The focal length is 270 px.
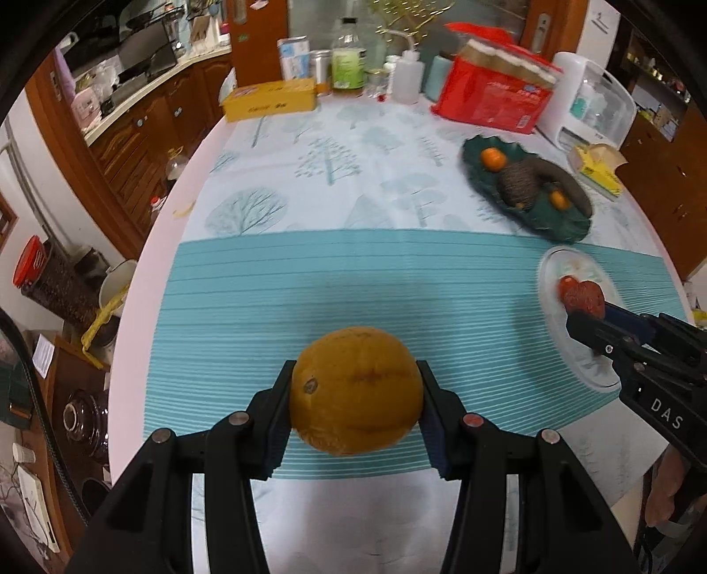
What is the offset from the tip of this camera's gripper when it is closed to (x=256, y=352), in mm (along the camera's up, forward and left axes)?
(-9, 81, 79)

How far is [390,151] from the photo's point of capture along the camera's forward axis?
359 millimetres

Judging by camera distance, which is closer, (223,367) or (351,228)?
(223,367)

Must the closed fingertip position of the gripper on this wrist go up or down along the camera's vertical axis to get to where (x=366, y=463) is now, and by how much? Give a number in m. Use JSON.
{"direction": "down", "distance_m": 0.086}

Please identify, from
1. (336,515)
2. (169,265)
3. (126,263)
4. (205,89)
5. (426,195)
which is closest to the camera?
(336,515)

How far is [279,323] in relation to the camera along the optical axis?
22.4cm

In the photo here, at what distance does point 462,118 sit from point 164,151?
1.539m

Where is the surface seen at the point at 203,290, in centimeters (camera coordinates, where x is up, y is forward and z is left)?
(0.8, 23.6, 14.4)

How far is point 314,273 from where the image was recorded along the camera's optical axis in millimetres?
249

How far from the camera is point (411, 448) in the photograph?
17.9 centimetres

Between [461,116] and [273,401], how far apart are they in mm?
594

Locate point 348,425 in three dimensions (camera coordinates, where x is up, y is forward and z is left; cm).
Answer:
(-3.9, 7.8, 0.1)

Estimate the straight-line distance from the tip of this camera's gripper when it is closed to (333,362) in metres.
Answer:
0.047

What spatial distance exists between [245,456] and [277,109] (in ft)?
1.821

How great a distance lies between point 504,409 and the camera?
0.634ft

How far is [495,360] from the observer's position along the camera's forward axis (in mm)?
215

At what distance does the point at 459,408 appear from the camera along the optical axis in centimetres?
8.1

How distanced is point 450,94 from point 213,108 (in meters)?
2.085

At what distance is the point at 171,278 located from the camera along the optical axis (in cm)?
24.2

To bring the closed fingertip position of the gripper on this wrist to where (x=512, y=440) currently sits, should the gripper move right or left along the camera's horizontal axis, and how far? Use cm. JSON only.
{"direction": "right", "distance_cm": 5.0}

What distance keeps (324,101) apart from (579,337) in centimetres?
59.0

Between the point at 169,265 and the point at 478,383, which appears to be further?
the point at 169,265

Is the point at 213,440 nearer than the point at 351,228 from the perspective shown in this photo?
Yes

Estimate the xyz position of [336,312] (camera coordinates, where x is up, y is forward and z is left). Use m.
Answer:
(-0.012, 0.231, 0.013)

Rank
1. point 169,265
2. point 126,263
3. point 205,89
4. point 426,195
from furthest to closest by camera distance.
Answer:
point 205,89, point 126,263, point 426,195, point 169,265

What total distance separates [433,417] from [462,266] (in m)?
0.214

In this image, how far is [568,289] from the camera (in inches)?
9.18
